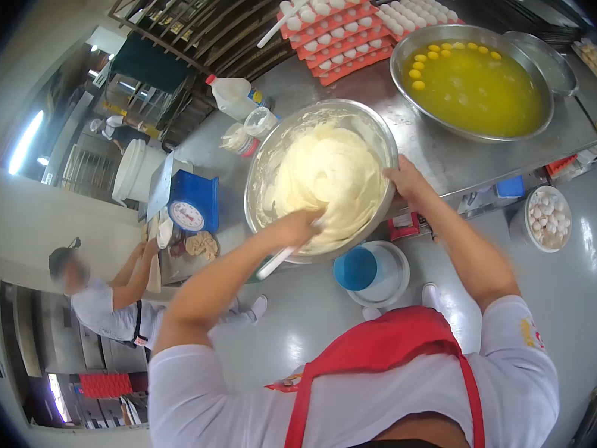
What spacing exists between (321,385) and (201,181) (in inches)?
35.06

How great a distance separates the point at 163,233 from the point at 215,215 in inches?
13.72

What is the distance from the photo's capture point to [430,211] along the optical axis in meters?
0.335

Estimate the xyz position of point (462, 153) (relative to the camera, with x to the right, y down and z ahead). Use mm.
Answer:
(427, -187, 465)

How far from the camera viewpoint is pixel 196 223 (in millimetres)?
886

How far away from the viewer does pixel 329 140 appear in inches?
24.09

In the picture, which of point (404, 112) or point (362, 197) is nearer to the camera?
point (362, 197)

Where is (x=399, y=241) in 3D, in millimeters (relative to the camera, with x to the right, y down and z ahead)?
(562, 97, 1185)

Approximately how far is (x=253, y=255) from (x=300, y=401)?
237mm

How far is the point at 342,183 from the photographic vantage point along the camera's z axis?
52.3 cm

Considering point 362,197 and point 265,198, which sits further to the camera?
point 265,198

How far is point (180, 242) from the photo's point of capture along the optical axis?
1025 mm

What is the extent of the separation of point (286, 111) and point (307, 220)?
56.0cm

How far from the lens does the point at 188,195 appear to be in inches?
32.96

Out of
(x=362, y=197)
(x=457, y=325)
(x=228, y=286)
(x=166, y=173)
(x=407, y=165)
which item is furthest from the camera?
(x=457, y=325)

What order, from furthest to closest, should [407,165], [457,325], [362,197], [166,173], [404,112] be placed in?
[457,325] → [166,173] → [404,112] → [362,197] → [407,165]

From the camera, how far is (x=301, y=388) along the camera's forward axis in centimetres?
19.5

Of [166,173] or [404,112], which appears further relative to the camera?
[166,173]

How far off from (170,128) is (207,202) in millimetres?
811

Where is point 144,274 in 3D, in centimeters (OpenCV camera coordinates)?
(-85.7, 27.4, 103.9)

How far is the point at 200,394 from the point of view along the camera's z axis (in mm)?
165

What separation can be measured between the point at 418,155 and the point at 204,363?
2.068 feet

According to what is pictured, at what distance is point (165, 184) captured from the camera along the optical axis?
0.731 m
